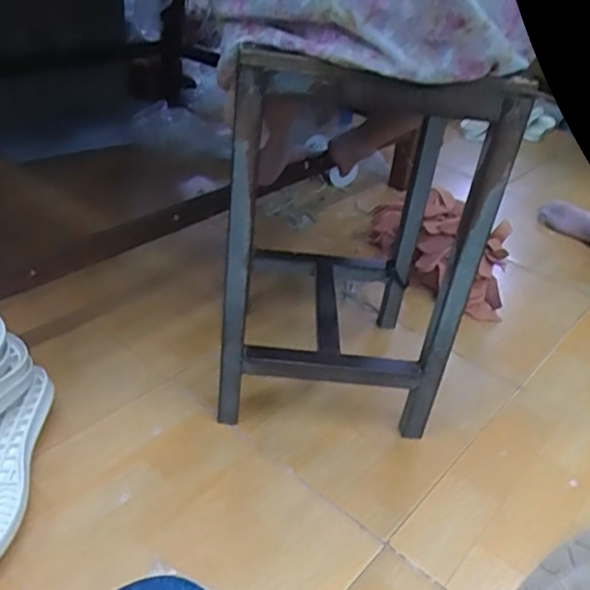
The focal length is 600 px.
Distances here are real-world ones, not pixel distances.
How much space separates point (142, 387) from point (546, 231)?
1123 millimetres

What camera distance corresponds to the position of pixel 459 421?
92.5 centimetres

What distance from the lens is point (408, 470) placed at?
831 millimetres

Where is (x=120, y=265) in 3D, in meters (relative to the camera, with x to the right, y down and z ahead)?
(-0.318, -0.054, 1.102)

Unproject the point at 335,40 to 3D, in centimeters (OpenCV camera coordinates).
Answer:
(3.8, -24.2, 57.6)

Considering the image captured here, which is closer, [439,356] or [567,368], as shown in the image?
[439,356]

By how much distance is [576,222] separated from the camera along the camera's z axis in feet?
4.894

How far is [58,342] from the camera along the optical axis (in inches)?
38.46

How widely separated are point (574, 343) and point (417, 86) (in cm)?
71.6

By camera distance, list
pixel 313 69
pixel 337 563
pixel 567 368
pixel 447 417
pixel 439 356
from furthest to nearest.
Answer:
pixel 567 368 → pixel 447 417 → pixel 439 356 → pixel 337 563 → pixel 313 69

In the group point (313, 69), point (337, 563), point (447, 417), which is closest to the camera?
point (313, 69)

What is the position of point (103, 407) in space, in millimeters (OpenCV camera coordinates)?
(-273, 160, 865)

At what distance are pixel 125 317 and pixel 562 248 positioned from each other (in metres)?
1.053

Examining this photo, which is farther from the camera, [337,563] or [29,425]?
[29,425]

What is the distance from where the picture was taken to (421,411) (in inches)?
33.12

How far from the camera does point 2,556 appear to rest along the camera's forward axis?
0.650 m

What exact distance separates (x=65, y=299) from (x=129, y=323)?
0.121 meters

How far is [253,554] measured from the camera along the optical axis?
0.685 meters

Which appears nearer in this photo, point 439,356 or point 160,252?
point 439,356

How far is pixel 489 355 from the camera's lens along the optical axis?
3.527 ft

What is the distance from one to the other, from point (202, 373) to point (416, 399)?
0.333m

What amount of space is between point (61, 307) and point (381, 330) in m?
0.563

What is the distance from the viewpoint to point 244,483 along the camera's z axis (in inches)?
30.44
